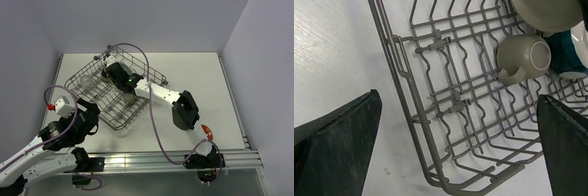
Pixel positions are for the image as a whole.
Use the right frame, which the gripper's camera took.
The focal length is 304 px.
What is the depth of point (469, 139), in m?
0.405
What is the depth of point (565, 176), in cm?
10.6
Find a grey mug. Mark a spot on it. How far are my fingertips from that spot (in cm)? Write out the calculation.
Where the fingertips would meet: at (457, 100), depth ≈ 14.9 cm
Grey mug: at (525, 58), depth ≈ 39.8 cm
Forward = object depth - fingertip depth = 39.8 - 14.9 = 24.9 cm
Right of the fingertips ≈ 7.9 cm
Down from the fingertips ≈ -2.5 cm
Total distance = sqrt(forward^2 + right^2 + down^2) = sqrt(24.9^2 + 7.9^2 + (-2.5)^2) = 26.2 cm
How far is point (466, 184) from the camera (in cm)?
32.6
